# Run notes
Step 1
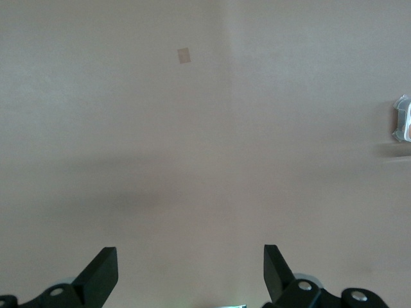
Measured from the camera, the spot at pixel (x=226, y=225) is 60.8 centimeters away.
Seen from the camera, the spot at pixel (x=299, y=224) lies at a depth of 61.5 centimeters.
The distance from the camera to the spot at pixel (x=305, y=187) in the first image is 59.5 centimeters.
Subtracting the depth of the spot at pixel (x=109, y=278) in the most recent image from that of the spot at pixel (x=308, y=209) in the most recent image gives 46.8 centimeters.
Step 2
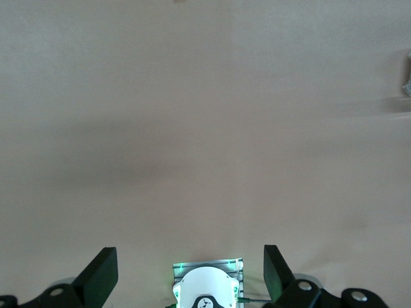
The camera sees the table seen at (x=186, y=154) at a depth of 57.0 centimeters.
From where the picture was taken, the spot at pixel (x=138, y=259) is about 66.8 centimeters away.
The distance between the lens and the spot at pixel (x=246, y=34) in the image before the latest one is 52.1 centimeters.
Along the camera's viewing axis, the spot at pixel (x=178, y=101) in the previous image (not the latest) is 54.5 centimeters out.
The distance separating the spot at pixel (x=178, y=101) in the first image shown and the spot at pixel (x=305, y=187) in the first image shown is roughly 36.0 centimeters.
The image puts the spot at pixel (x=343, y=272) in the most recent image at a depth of 71.5 centimeters.
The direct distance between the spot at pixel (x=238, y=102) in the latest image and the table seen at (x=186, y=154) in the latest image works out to 16.3 centimeters.
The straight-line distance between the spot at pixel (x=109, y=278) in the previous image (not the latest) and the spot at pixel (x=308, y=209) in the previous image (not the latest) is 56.1 centimeters.
